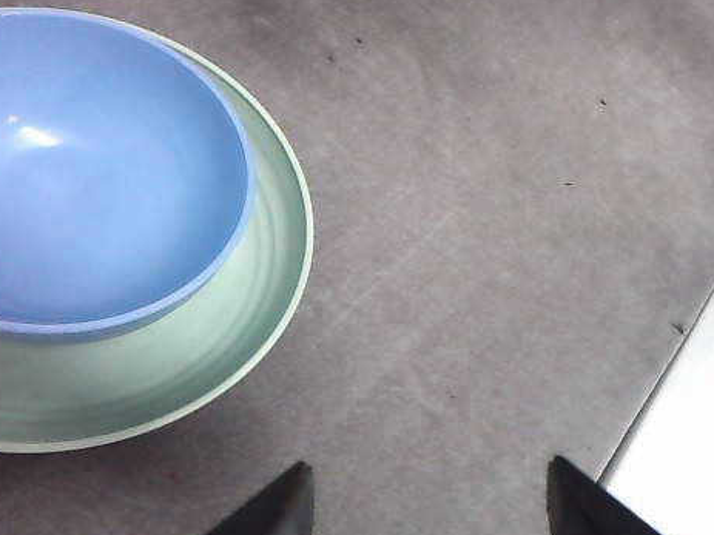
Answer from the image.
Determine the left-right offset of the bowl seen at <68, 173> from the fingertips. left 14.8 centimetres
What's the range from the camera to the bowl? 28.5 centimetres
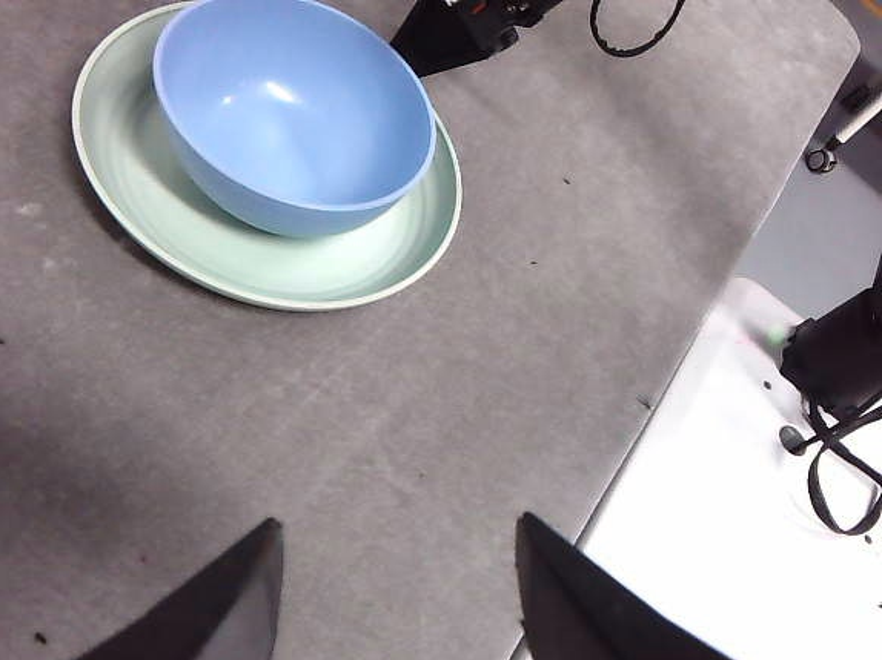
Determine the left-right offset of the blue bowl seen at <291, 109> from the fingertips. left 6.4 centimetres
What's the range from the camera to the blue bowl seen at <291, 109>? 40.1 centimetres
